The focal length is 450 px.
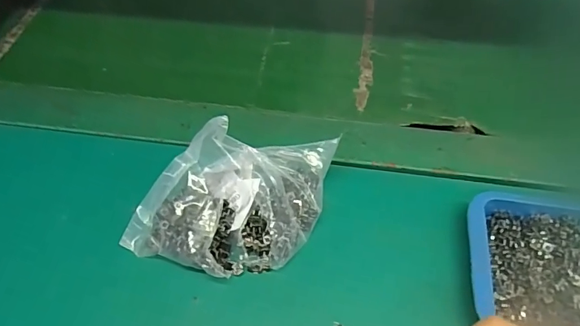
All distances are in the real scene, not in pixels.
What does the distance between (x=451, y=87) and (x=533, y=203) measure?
158mm

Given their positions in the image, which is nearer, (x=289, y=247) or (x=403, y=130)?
(x=289, y=247)

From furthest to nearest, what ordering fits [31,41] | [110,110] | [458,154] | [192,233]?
[31,41]
[110,110]
[458,154]
[192,233]

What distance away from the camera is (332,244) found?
62.2cm

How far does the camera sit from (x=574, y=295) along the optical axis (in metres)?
0.305

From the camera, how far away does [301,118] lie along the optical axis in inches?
17.33

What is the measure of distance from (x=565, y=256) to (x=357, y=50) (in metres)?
0.289

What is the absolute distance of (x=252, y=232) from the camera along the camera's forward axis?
13.43 inches

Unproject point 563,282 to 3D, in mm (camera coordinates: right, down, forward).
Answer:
(189, 83, 309)

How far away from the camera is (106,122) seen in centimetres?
43.9

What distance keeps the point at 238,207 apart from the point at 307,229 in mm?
56

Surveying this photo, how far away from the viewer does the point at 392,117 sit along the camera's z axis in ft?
1.445

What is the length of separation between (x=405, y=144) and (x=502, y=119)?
11.4 centimetres

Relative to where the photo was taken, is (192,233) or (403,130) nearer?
(192,233)

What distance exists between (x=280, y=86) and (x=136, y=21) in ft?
0.671

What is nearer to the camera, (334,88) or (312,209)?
(312,209)

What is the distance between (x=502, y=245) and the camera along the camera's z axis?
0.330m

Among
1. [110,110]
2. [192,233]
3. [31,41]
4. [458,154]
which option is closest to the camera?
[192,233]

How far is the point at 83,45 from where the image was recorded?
503 mm

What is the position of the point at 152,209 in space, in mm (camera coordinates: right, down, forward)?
(-106, 36, 345)

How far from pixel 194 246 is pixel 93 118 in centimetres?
20.5

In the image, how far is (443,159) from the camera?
15.44 inches

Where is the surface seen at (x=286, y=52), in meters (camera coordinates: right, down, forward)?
(-0.004, -0.124, 0.502)
